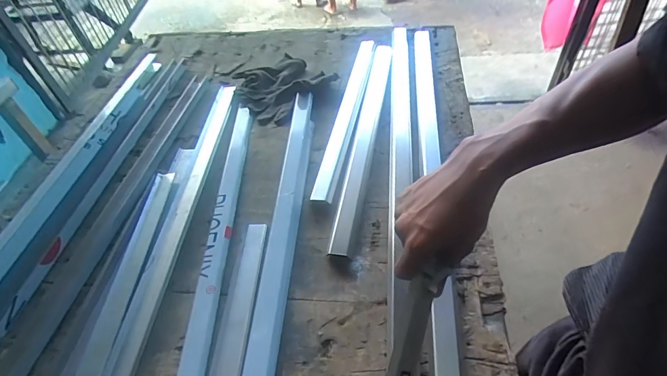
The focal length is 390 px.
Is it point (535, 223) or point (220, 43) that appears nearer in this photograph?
point (220, 43)

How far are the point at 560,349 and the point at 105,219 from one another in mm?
750

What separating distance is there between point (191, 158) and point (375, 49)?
0.53 meters

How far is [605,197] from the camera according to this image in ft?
5.10

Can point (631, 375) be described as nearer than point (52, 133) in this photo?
Yes

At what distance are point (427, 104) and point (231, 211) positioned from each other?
25.45 inches

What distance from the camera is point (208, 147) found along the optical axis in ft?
2.70

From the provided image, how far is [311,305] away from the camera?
57.7 cm

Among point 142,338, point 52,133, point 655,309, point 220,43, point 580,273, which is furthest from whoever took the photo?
point 52,133

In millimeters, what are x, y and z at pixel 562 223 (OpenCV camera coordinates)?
(917, 143, 1545)

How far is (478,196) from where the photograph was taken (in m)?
0.36

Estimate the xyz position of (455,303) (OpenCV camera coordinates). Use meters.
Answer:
(0.177, 0.167, 0.557)

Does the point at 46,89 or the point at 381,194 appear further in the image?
the point at 46,89

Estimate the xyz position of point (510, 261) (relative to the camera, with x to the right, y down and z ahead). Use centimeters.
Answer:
(66.2, 27.5, 144.0)

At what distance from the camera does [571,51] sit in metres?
1.89

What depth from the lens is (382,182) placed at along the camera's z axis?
28.57 inches

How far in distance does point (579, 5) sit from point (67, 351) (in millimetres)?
2175

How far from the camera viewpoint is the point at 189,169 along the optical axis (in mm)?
791

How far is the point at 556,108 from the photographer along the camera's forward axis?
14.02 inches

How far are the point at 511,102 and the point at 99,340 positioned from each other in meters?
2.07

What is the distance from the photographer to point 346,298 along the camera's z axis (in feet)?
1.90

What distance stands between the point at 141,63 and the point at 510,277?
138.3 cm

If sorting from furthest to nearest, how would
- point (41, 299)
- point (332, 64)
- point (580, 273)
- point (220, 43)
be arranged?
point (220, 43) > point (332, 64) > point (41, 299) > point (580, 273)
